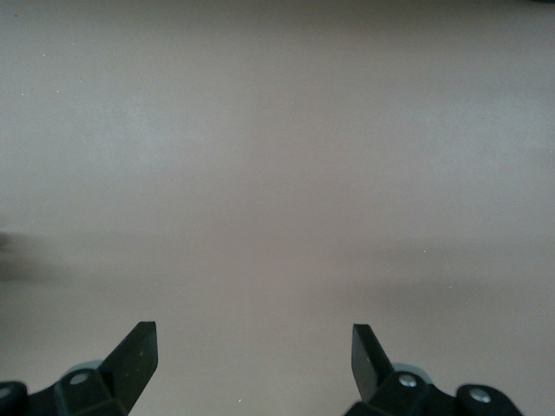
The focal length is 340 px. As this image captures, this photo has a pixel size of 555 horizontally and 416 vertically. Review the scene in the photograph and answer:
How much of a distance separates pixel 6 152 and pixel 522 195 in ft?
2.890

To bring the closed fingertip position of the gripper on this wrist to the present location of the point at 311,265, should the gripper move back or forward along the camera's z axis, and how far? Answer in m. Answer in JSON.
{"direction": "forward", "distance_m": 0.417}

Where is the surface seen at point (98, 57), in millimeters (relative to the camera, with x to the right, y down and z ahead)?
(-300, -251, 549)

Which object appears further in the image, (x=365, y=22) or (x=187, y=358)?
(x=187, y=358)

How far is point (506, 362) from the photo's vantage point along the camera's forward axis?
0.594 m

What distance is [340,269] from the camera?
1.907ft

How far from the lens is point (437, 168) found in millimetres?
561

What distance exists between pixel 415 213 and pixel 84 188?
0.568 meters

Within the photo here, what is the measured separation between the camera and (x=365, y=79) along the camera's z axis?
54.8cm

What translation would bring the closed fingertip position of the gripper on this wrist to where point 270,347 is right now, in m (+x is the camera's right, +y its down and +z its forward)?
(-0.005, 0.186, 0.434)

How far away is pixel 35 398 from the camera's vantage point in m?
0.103

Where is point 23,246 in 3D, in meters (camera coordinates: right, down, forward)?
(-0.449, 0.065, 0.583)

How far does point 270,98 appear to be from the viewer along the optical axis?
553 millimetres

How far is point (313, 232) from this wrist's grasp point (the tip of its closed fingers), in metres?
0.417

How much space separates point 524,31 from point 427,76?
0.547 feet

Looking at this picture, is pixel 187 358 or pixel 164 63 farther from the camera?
pixel 187 358

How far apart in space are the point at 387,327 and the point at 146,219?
0.461 m

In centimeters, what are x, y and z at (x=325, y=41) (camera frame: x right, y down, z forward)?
(7.5, -27.3, 54.2)

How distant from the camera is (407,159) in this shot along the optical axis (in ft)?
1.838

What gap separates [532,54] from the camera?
540mm

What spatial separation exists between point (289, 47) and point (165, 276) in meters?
0.441

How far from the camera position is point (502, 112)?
550mm

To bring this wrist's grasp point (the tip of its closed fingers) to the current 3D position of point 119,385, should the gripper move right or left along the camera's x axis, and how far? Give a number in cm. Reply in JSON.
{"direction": "left", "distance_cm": 4.5}

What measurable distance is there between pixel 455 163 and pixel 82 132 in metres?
0.630
